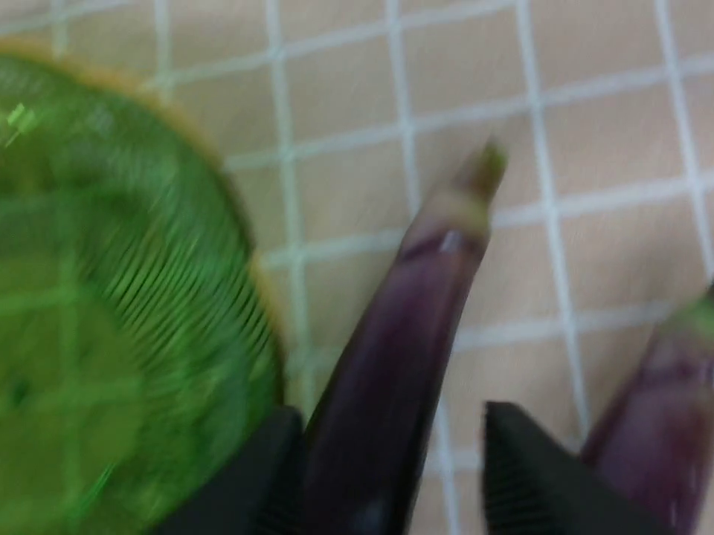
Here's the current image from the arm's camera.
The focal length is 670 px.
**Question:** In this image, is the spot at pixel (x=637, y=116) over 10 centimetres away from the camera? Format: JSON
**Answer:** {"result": true}

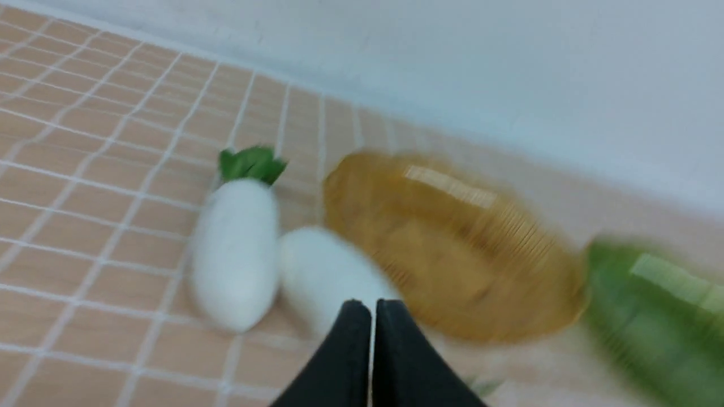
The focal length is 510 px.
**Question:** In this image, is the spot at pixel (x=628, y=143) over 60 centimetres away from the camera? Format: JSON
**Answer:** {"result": true}

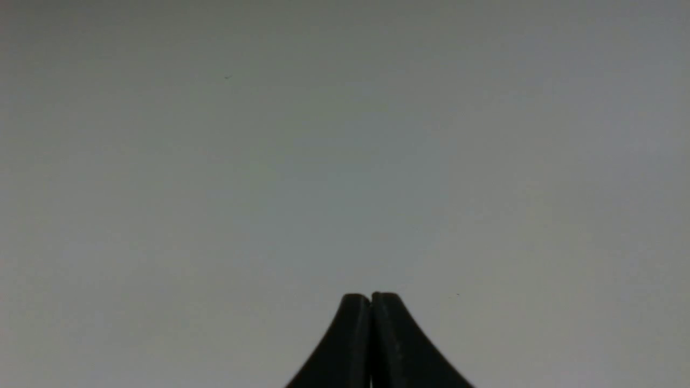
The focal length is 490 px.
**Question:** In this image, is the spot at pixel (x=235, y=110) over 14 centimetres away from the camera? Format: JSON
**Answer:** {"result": true}

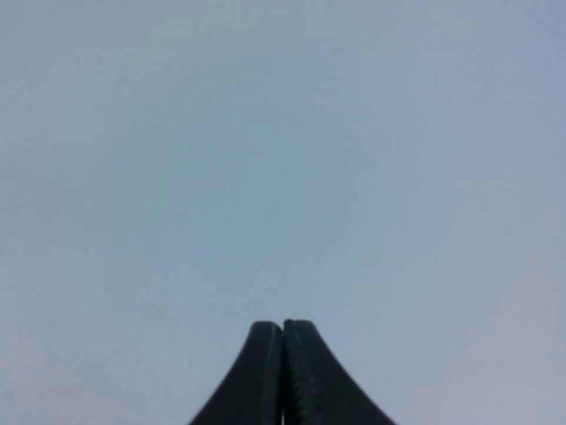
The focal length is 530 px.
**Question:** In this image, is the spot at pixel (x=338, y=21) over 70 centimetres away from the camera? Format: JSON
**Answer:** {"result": false}

